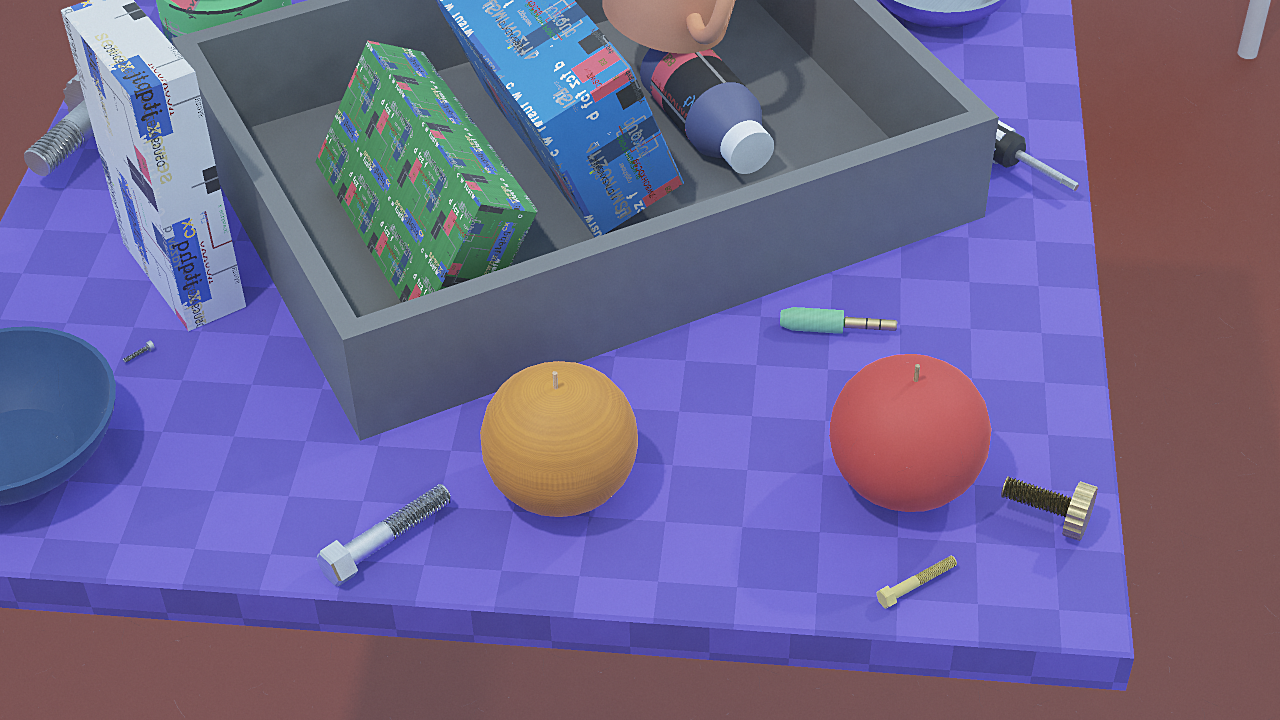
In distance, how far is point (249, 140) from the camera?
1109 millimetres

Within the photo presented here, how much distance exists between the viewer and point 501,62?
3.654 ft

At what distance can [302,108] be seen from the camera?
1244mm

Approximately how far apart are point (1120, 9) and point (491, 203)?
2114 millimetres

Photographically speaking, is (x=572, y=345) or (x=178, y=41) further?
(x=178, y=41)

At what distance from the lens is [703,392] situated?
3.488 feet

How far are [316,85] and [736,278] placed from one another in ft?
1.062

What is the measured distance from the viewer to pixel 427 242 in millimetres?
1070

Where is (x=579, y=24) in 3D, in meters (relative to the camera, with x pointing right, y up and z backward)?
(-0.035, 0.192, -1.112)

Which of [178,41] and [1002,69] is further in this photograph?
[1002,69]

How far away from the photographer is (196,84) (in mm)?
1007

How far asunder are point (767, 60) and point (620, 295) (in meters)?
0.286

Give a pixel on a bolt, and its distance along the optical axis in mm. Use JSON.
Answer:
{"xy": [914, 582], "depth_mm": 956}

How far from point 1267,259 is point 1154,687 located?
731 millimetres

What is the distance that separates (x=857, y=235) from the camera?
1122 mm

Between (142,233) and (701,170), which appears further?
(701,170)

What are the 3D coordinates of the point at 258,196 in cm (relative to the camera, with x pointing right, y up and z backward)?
(-21.3, 9.1, -108.1)

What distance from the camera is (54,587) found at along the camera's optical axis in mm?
983
